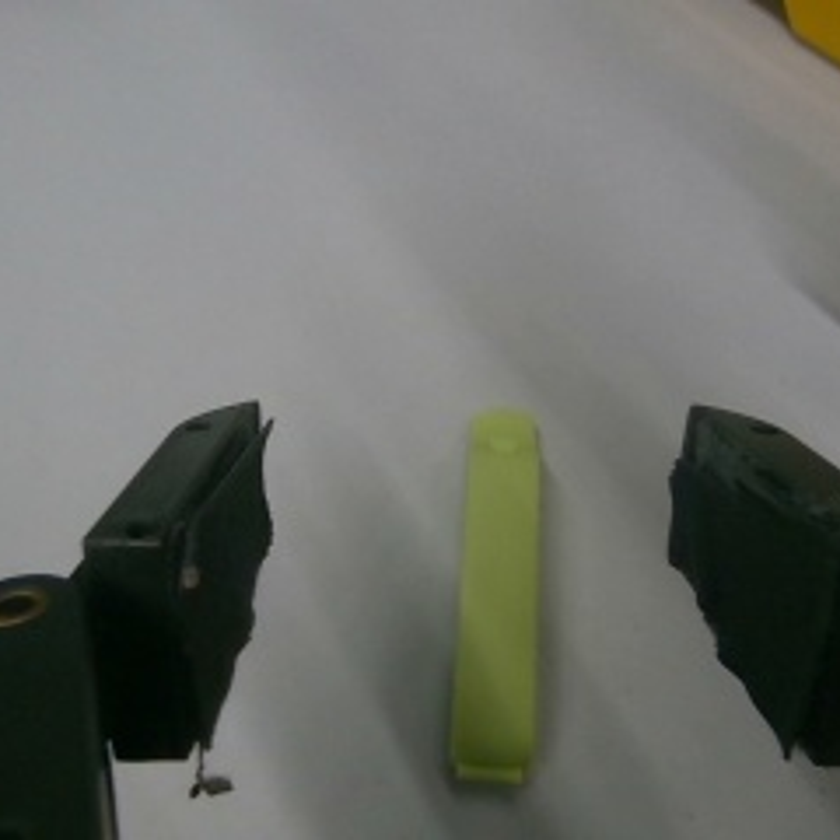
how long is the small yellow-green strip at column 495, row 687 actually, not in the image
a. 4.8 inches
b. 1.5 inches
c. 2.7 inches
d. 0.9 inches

c

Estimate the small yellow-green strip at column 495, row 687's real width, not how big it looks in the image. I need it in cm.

1.2 centimetres

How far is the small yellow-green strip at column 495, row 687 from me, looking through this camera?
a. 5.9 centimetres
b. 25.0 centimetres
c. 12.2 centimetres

c

